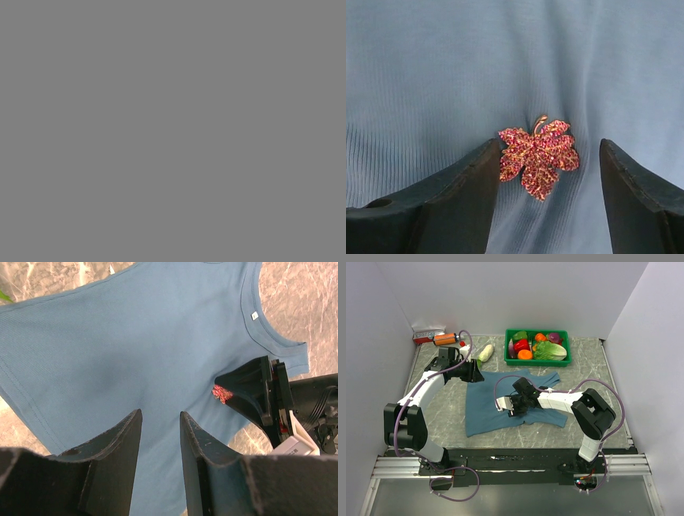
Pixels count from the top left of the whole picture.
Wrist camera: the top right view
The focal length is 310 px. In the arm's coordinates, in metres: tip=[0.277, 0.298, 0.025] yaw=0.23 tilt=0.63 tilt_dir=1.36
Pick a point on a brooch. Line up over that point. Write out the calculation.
Brooch: at (538, 158)
Where the gripper would land: (546, 140)
Offset right in the image ≈ -0.004 m
Offset up in the image ≈ -0.009 m
Image right, in the arm's axes = (cos(yaw), sin(yaw)) = (cos(0.23), sin(0.23)) = (0.974, 0.228)
Image up, in the arm's axes = (-sin(yaw), cos(yaw)) = (-0.228, 0.974)
Move = offset right × image right + offset up × image up = -0.004 × (0.974, 0.228) + (-0.009) × (-0.228, 0.974) = (-0.002, -0.010) m
New position = tip + move = (0.277, 0.298) + (-0.002, -0.010) = (0.275, 0.288) m
Distance to move = √((-0.002)² + (-0.010)²) = 0.010 m
Lined up already (within 0.02 m)? 0.010 < 0.02, so yes
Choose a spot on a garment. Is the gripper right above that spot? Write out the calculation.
Garment: at (633, 22)
Where the gripper would land: (546, 140)
Offset right in the image ≈ 0.046 m
Offset up in the image ≈ 0.056 m
Image right, in the arm's axes = (cos(yaw), sin(yaw)) = (cos(0.23), sin(0.23)) = (0.974, 0.228)
Image up, in the arm's axes = (-sin(yaw), cos(yaw)) = (-0.228, 0.974)
Move = offset right × image right + offset up × image up = 0.046 × (0.974, 0.228) + 0.056 × (-0.228, 0.974) = (0.032, 0.065) m
New position = tip + move = (0.277, 0.298) + (0.032, 0.065) = (0.309, 0.363) m
Distance to move = √(0.032² + 0.065²) = 0.072 m
Lined up (within 0.02 m)? 0.072 ≥ 0.02, so no
